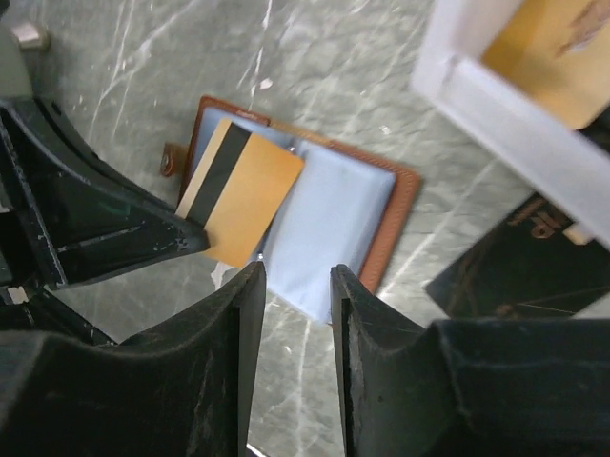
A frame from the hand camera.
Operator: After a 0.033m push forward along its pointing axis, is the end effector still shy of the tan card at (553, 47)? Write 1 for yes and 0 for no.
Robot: 1
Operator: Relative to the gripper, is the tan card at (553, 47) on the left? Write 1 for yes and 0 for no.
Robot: 0
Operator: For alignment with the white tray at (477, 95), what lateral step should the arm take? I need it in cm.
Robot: 6.6cm to the right, approximately.
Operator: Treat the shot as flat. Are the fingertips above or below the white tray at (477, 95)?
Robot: In the shot, the fingertips are below the white tray at (477, 95).
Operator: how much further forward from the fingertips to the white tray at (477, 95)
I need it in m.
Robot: 0.048m ahead.
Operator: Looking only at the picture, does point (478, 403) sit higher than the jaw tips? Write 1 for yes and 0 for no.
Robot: 0.
